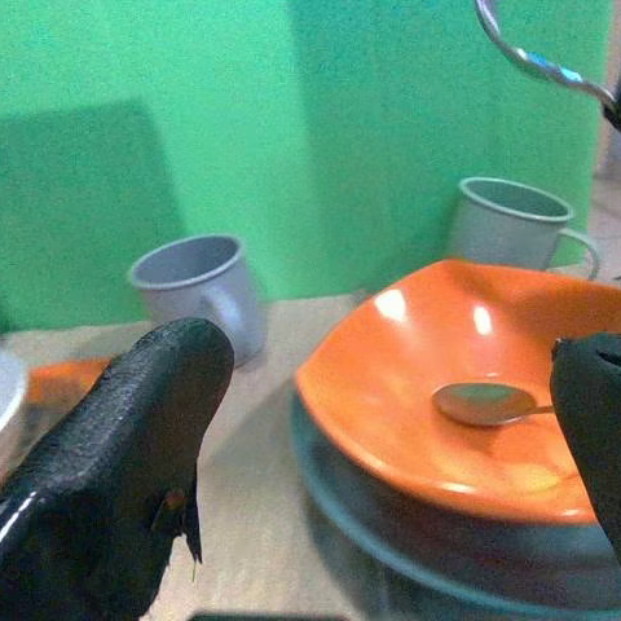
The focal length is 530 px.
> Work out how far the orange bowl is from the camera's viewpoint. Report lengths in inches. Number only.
13
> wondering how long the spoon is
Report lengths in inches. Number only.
2
